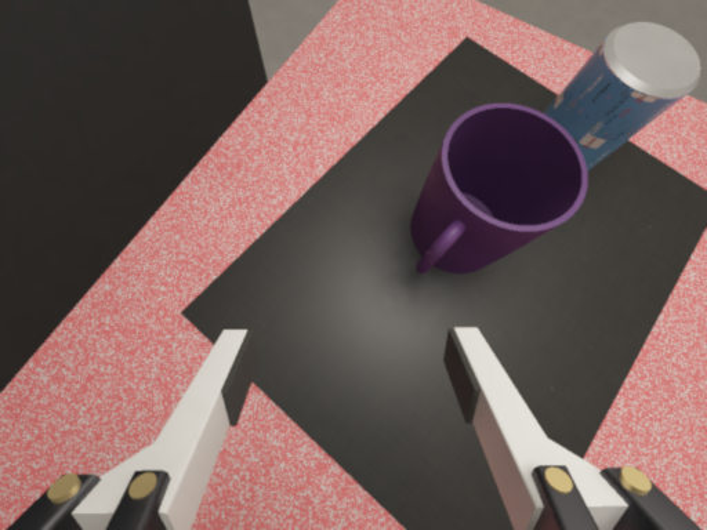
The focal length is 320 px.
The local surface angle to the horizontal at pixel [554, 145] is 90 degrees.
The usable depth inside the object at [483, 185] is 11 cm.
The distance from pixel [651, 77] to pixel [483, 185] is 13 cm.
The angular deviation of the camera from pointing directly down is 17 degrees.
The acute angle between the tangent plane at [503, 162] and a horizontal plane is 88 degrees.
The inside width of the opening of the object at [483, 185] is 9 cm.
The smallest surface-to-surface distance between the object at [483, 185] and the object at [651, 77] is 7 cm.
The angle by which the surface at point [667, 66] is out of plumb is 90 degrees.
